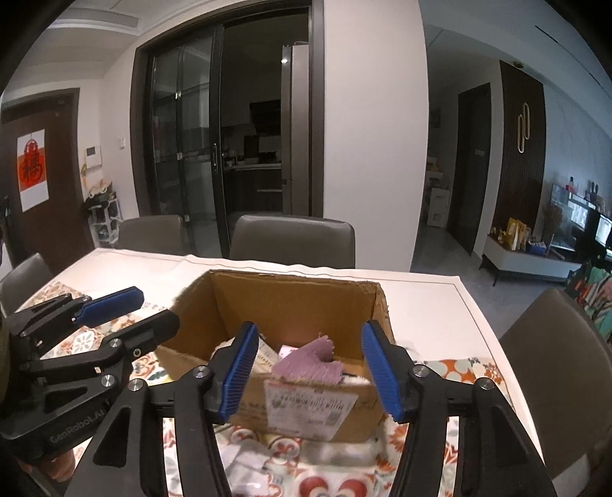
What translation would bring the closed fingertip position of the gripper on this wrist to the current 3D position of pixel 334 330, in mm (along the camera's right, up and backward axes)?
(32, -54, -181)

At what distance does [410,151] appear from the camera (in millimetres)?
1109

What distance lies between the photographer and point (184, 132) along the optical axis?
4.428 feet

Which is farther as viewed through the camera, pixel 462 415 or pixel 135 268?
pixel 135 268

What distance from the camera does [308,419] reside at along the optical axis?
188 millimetres

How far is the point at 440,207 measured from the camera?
9.659ft

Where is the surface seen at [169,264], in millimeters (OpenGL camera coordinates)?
(-427, -2, -631)

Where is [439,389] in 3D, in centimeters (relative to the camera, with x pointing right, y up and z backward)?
(4.5, -4.3, -6.4)

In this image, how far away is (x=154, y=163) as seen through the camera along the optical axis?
1474mm

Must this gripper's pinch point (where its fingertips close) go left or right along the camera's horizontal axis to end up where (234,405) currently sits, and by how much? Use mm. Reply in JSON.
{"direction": "left", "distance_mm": 28}

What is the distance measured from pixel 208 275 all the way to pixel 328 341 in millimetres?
179

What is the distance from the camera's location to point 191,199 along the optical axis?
160.1cm

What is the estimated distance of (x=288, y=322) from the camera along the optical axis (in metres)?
0.316

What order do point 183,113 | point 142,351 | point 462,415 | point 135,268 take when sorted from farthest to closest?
point 183,113, point 135,268, point 142,351, point 462,415

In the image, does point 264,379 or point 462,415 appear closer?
point 462,415

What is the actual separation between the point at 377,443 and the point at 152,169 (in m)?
2.109

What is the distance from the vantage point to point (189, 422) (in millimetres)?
51

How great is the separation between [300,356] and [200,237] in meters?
1.781

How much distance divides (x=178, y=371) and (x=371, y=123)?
132.1 cm

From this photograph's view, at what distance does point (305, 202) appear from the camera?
4.800ft

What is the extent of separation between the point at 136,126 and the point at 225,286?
6.405ft

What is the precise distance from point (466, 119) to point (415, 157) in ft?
7.171

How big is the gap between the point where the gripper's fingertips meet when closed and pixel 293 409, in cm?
10.7

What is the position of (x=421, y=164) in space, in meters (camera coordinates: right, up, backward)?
(0.624, 0.555, -1.129)

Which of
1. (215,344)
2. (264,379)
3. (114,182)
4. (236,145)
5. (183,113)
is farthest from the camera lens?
(236,145)

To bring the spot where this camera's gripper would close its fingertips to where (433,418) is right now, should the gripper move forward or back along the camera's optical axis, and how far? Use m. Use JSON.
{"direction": "back", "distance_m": 0.076}

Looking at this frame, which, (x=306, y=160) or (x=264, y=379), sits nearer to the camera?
(x=264, y=379)
